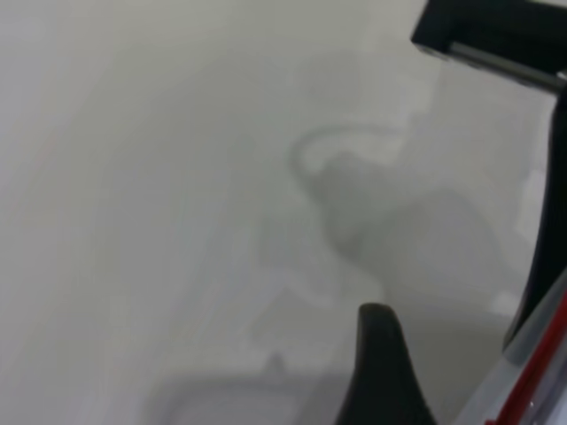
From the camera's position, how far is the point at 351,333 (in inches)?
4.34

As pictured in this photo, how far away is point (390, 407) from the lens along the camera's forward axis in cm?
8.7

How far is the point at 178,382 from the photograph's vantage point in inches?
9.94

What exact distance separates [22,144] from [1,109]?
2.6 cm

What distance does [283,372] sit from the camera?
10.09 inches

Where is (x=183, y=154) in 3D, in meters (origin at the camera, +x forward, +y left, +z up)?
(0.297, 0.058, 0.035)

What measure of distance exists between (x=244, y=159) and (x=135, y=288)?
0.293 ft

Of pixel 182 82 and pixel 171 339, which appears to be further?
pixel 182 82

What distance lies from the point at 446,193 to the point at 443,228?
0.021 metres

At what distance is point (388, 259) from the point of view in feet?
0.920

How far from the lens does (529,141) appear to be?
313mm

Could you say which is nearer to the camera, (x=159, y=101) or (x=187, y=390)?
(x=187, y=390)

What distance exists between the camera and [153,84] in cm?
31.2

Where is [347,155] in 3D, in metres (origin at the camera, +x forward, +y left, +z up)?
(0.303, -0.032, 0.036)

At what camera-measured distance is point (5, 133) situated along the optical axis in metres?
0.295

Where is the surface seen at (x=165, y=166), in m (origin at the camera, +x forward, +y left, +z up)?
(0.293, 0.067, 0.028)

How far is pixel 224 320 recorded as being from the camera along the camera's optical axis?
0.868 feet

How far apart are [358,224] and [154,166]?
0.114 metres

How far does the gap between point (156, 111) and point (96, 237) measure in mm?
80

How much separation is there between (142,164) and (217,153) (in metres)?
0.041

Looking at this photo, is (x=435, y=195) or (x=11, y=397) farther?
(x=435, y=195)
